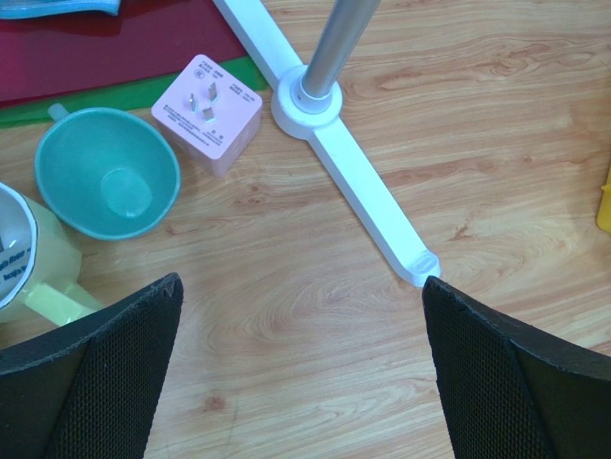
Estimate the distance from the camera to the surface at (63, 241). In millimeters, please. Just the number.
256

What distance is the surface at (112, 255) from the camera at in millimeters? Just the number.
326

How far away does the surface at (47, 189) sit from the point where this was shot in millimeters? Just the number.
269

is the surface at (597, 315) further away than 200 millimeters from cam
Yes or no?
Yes.

